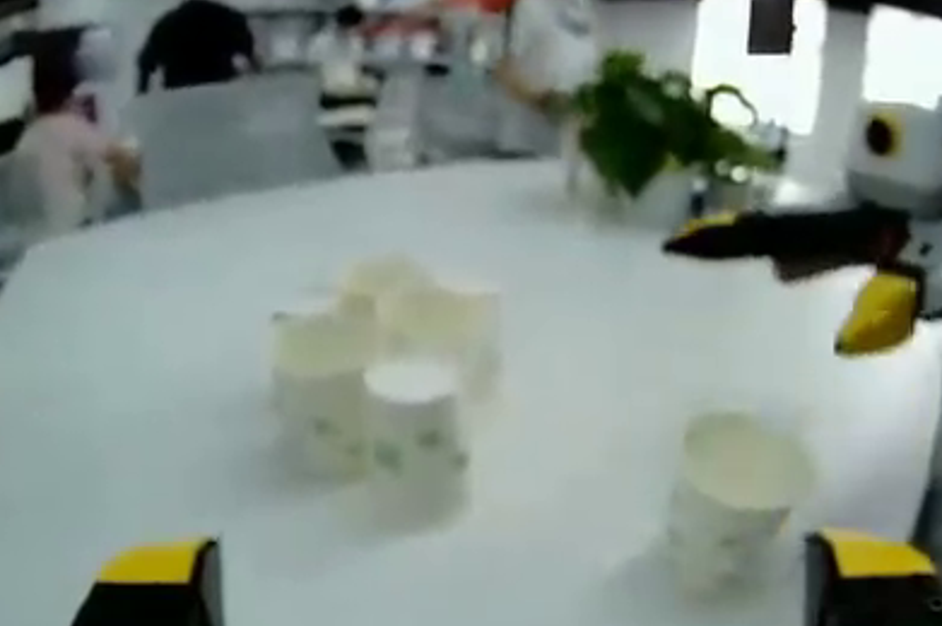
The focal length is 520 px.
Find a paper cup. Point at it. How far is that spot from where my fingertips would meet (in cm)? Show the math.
Where the fingertips would meet: at (487, 523), depth ≈ 12.4 cm
Paper cup: at (417, 461), depth ≈ 25.5 cm
Ahead = object depth − fingertip depth = 25.5 − 12.4 = 13.1 cm
Right of the fingertips ≈ -3.8 cm
Down from the fingertips ≈ 1.9 cm
Straight-line distance = √(ahead² + right² + down²) = √(13.1² + (-3.8)² + 1.9²) = 13.8 cm
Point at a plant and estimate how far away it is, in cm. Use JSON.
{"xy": [649, 123], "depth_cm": 74.8}
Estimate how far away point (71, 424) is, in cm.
30.4
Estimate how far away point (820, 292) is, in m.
0.649
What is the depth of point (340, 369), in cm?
27.0
